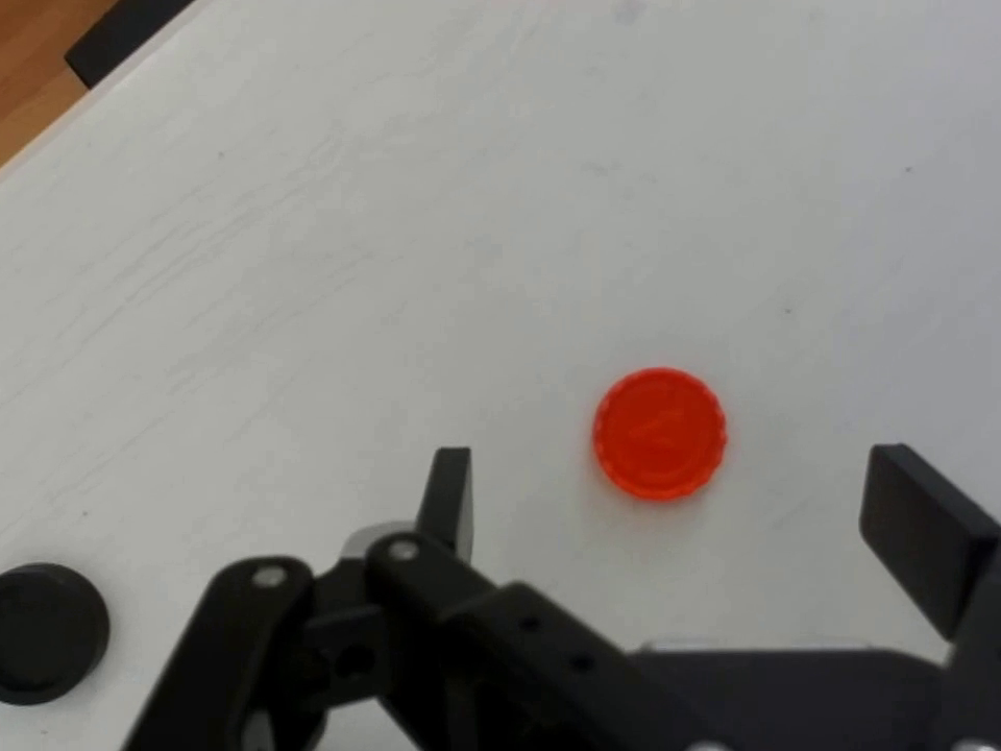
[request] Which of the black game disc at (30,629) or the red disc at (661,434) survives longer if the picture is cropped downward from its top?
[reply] The black game disc
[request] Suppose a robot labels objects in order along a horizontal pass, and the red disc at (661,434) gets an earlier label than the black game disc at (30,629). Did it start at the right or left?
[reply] Right
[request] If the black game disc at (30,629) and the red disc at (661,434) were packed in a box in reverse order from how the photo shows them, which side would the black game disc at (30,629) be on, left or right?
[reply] Right
